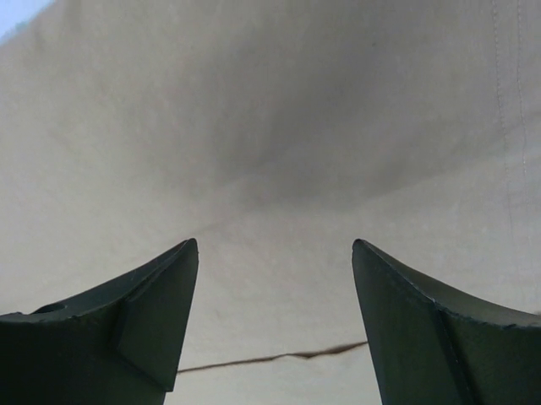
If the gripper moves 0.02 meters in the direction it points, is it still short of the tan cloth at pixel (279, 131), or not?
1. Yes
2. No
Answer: 1
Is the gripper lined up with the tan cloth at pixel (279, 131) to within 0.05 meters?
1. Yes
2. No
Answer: 1
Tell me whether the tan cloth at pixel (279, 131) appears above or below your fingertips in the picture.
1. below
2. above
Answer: 2
